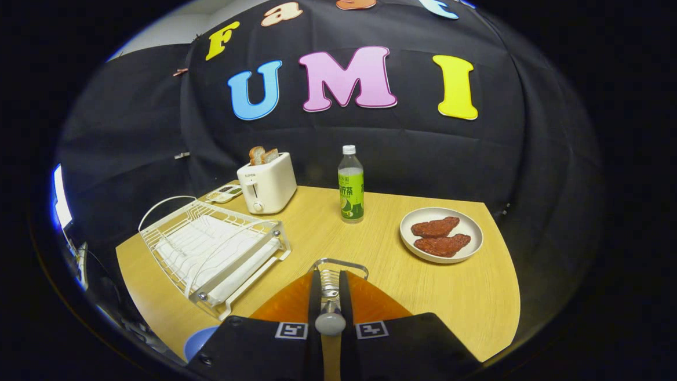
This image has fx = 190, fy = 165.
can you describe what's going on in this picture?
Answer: a gripper is reaching over a light wooden table that holds kitchen things like a toaster, a wire rack, a bottle and a dish of food. behind the table is a black curtain with big colorful letters on it. the view is round and distorted, like from a fisheye lens.
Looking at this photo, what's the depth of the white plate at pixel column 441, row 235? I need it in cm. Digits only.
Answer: 36.7
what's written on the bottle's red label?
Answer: the label is green, not red
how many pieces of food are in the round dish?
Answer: there are two reddish-brown pieces in the dish.
